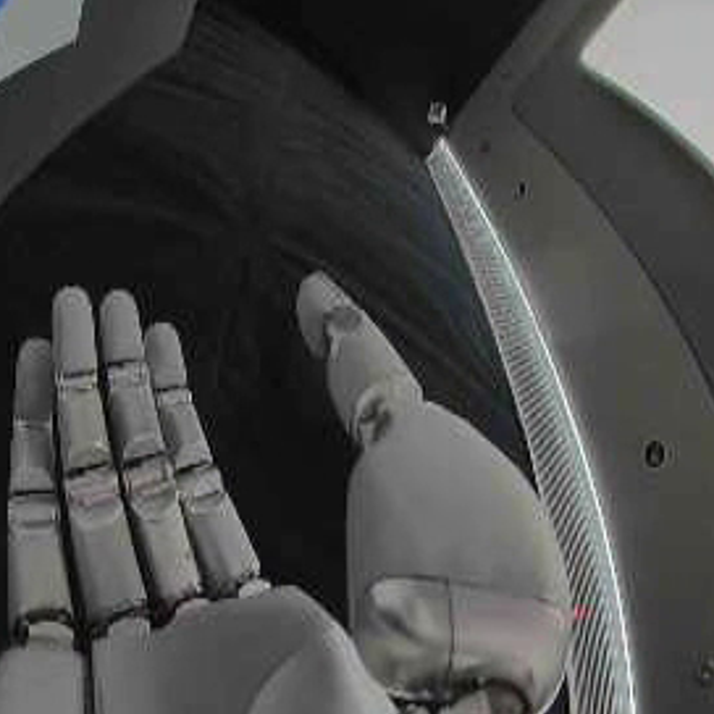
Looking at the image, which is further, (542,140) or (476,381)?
(542,140)

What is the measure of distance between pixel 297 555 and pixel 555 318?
5.159ft

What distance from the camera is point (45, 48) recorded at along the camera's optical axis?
7.16 inches

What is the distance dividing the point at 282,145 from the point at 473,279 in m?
1.314

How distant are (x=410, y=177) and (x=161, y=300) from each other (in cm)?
205.4

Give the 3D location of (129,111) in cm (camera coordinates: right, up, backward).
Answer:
(-69.7, 66.9, -89.3)

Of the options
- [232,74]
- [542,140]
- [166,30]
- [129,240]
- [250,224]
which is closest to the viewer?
[166,30]

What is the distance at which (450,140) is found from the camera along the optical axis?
275.7 centimetres

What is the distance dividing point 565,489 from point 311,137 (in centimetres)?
169.3

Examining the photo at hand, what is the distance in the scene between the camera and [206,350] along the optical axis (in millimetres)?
676

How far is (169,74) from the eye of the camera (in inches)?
45.56

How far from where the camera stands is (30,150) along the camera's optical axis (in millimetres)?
230

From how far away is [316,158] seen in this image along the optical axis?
59.36 inches

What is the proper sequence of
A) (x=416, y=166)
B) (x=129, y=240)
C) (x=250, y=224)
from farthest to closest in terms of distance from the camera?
(x=416, y=166) > (x=250, y=224) > (x=129, y=240)

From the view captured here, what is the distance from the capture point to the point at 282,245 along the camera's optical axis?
102.4cm

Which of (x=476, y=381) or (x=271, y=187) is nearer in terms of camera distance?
(x=271, y=187)

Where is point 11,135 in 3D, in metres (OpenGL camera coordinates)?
(-0.289, 0.170, -0.189)

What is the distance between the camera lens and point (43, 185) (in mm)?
571

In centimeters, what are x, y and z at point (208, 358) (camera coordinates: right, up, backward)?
(-29.8, 0.0, -67.0)

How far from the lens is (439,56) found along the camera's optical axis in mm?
2410

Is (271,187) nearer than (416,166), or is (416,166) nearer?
(271,187)

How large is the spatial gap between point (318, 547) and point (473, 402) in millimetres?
930

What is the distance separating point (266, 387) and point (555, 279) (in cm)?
159.5
